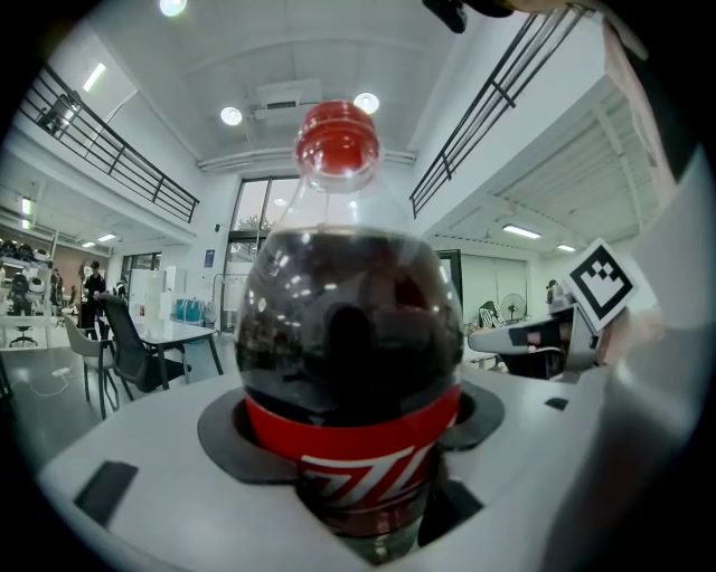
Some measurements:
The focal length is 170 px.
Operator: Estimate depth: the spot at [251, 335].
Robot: The camera is 0.08m from the spot at [251, 335].
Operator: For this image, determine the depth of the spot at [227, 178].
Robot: It's about 3.45m away.
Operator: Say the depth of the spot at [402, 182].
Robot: Roughly 3.63m.
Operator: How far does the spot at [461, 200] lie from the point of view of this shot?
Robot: About 2.24m.
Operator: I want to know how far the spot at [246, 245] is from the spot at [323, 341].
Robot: Close to 4.83m.
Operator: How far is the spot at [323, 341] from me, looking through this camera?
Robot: 0.07m.
